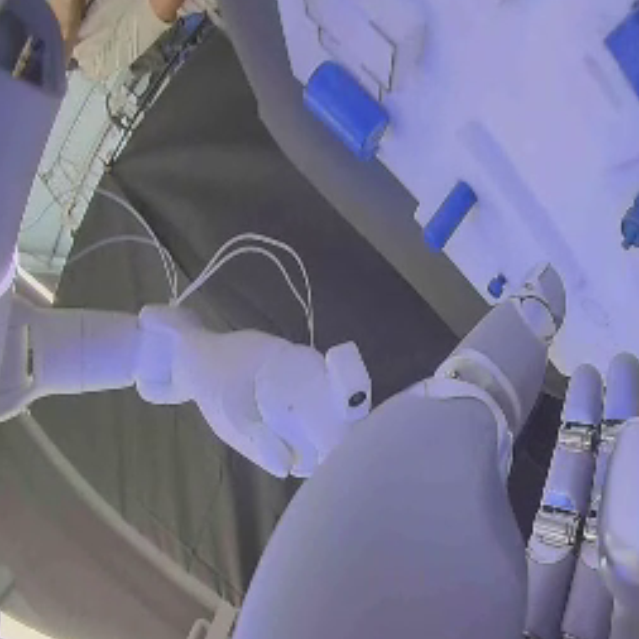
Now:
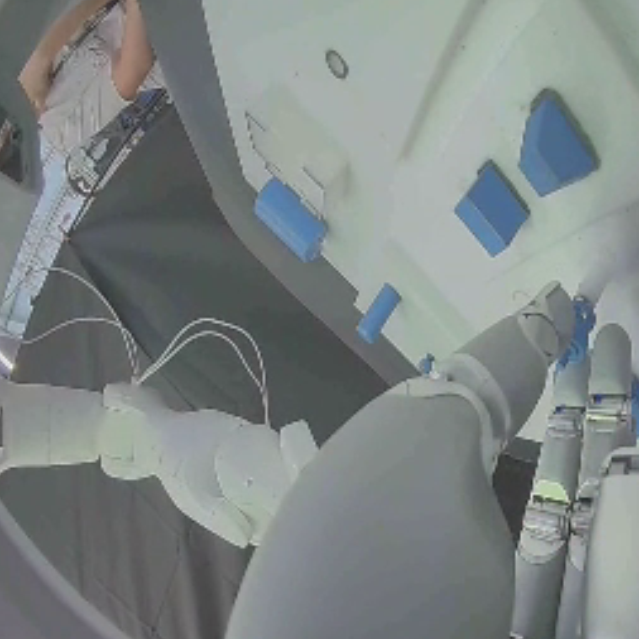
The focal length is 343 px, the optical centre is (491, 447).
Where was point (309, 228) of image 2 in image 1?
[367, 117]
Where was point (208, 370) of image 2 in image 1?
[250, 289]
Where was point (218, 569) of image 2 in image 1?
[260, 496]
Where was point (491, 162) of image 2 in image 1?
out of view
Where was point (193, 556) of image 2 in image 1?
[235, 480]
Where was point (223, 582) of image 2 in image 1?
[265, 509]
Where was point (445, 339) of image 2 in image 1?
[529, 256]
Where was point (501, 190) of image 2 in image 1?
out of view
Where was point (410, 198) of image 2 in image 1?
[512, 56]
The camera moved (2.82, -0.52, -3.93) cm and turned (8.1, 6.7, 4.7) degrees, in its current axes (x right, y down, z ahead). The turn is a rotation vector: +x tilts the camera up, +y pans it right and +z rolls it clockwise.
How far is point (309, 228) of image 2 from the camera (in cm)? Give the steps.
In image 1: (367, 117)
Lens distortion: too large to triangulate
Estimated depth ≈ 24.4 cm
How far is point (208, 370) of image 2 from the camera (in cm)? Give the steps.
In image 1: (250, 289)
Lens distortion: too large to triangulate
Estimated depth ≈ 96.4 cm
